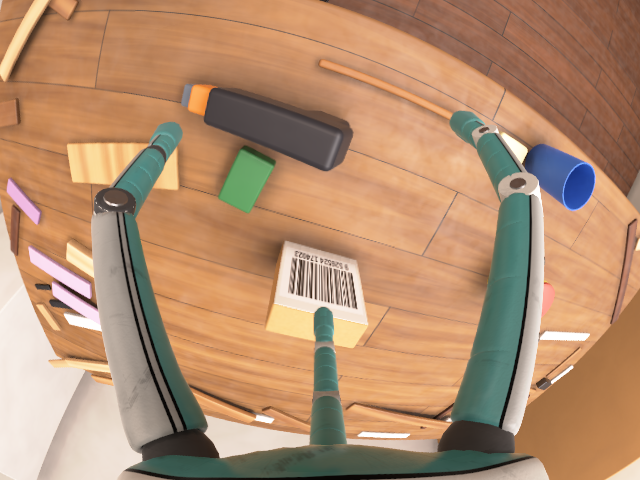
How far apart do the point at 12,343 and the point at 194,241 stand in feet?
3.880

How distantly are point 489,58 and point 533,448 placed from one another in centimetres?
196.5

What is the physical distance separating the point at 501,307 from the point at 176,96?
0.412 metres

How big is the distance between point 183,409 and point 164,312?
1.917ft

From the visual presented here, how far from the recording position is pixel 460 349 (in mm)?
606

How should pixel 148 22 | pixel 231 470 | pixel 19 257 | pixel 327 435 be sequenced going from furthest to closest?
pixel 19 257 → pixel 148 22 → pixel 327 435 → pixel 231 470

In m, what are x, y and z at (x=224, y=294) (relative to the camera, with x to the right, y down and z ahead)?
(-0.171, 0.098, 0.505)

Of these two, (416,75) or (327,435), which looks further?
(416,75)

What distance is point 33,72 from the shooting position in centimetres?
27.0

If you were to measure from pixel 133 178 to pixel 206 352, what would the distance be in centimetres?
61.0

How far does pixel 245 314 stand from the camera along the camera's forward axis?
1.743 ft

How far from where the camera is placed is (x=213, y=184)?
39.7cm

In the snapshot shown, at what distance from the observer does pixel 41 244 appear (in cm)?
44.8

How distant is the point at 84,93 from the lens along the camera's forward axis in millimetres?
308

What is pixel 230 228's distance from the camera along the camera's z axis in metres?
0.435

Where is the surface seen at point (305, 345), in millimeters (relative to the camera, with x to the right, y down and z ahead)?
(-30, 216, 579)

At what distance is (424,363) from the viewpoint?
0.627 m

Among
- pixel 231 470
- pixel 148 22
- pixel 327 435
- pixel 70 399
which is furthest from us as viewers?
pixel 70 399

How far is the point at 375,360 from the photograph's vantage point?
24.07 inches

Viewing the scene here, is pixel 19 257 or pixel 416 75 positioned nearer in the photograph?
pixel 416 75

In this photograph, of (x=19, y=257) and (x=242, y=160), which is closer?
(x=242, y=160)

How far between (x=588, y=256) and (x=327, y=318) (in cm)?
65.7

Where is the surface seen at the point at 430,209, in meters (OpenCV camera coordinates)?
(0.165, -0.046, 0.420)
